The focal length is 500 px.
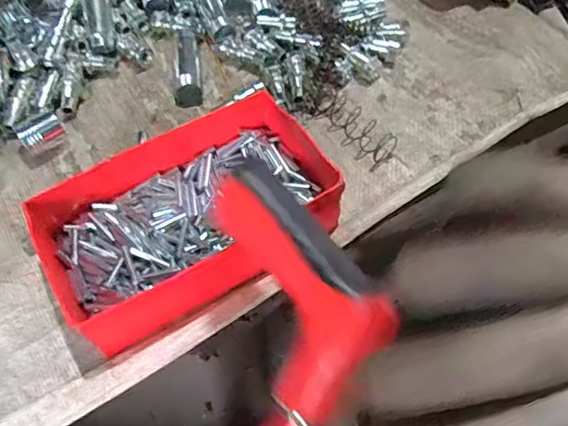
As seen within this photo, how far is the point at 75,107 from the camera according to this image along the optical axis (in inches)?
16.80

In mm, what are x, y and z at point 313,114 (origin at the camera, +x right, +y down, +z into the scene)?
(25, -84, 427)

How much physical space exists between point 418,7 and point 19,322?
0.455m

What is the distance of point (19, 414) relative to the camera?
308 millimetres

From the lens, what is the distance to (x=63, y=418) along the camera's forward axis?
0.303 metres

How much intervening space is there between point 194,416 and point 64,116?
24.97 inches

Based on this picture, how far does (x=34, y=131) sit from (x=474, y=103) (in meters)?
0.359

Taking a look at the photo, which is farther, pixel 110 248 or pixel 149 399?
pixel 149 399

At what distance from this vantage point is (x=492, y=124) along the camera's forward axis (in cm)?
40.3

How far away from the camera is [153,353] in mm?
322

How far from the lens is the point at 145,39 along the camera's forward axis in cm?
47.9

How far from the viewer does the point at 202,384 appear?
90.0 cm

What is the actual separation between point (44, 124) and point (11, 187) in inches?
2.32

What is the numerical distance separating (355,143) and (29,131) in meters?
0.262

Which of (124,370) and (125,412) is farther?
(125,412)

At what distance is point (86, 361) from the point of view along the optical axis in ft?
1.068

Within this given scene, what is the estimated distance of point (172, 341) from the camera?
0.325 m

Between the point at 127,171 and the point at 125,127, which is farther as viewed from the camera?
the point at 125,127

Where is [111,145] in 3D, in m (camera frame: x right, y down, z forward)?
(-0.146, -0.057, 0.418)

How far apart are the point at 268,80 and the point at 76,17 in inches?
7.67

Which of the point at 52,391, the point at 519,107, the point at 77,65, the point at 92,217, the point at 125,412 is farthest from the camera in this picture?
the point at 125,412

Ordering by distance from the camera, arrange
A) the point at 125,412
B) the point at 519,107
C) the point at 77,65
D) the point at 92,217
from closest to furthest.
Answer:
the point at 92,217
the point at 519,107
the point at 77,65
the point at 125,412

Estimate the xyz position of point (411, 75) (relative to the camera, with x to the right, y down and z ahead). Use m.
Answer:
(0.116, -0.125, 0.455)
